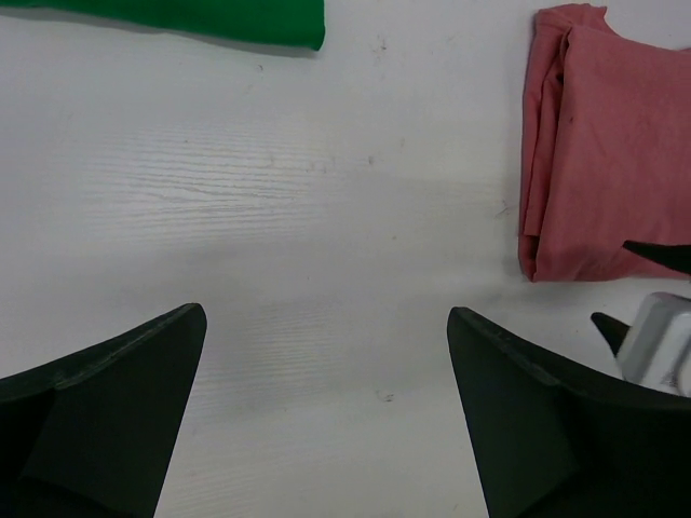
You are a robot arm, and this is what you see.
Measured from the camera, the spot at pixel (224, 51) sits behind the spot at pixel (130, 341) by 18.2 cm.
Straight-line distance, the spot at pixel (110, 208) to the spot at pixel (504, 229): 30.5 cm.
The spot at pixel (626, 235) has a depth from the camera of 37.3 cm.
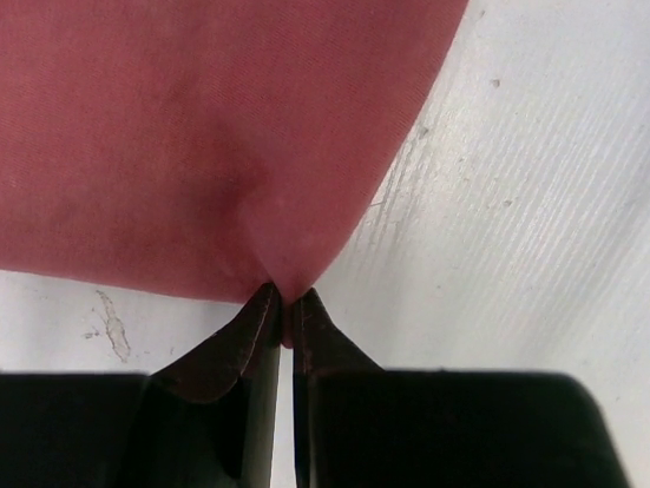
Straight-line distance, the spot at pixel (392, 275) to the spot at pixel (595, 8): 9.9 cm.
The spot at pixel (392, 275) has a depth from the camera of 16.0 cm.
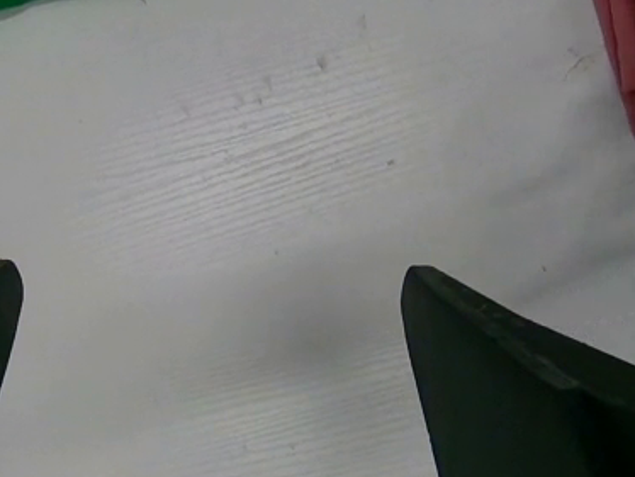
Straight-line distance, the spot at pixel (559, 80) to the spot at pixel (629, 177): 5.9 cm.
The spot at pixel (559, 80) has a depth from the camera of 34.7 cm.
